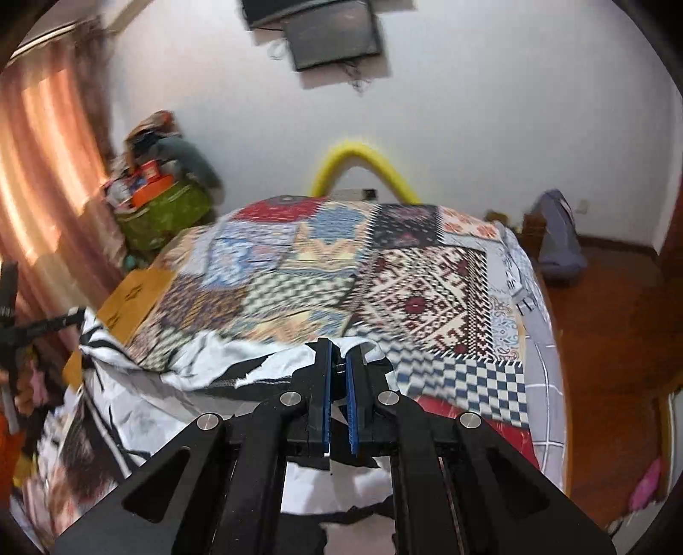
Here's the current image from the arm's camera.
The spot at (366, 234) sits 21 in from the camera.
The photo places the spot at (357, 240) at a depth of 21 in.
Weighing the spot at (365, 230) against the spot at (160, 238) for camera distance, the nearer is the spot at (365, 230).
